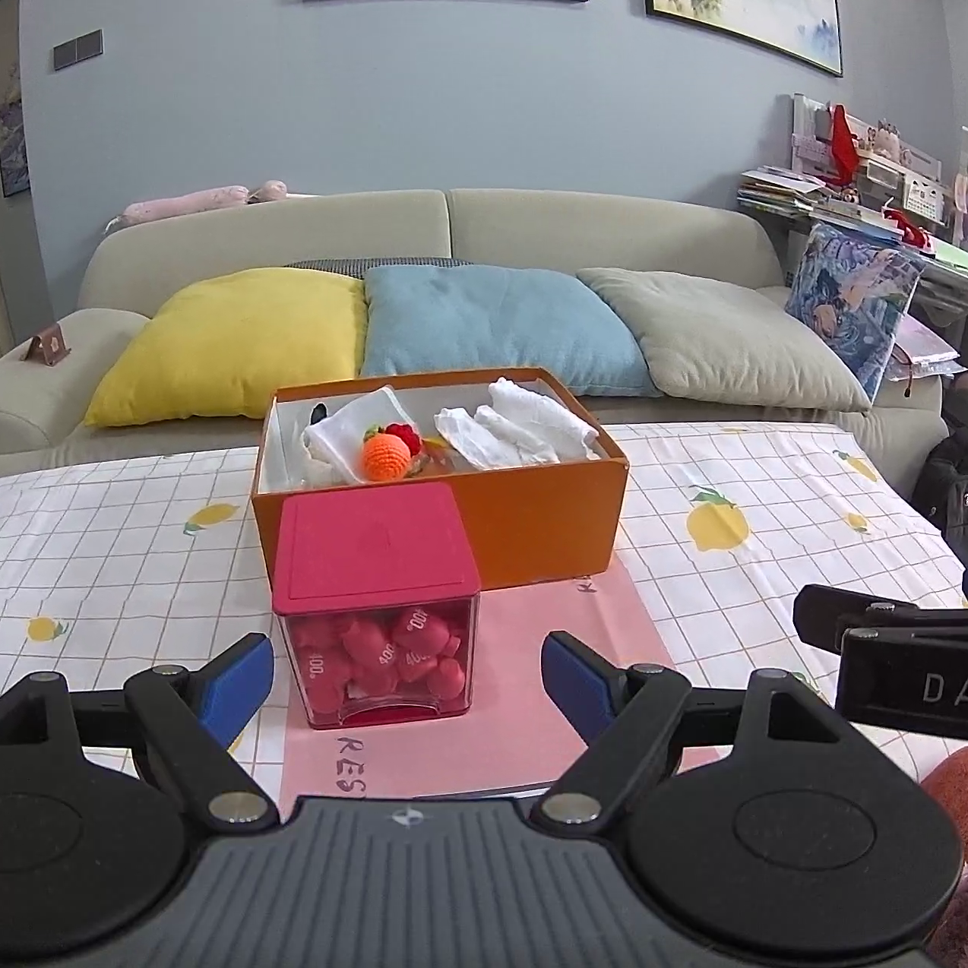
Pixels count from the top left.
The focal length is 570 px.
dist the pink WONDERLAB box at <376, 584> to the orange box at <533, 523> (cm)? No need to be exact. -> 17
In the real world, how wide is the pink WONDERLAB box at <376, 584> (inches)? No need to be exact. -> 4
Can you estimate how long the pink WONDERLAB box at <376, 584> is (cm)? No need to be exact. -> 17
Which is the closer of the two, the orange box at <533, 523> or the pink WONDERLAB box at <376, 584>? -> pink WONDERLAB box
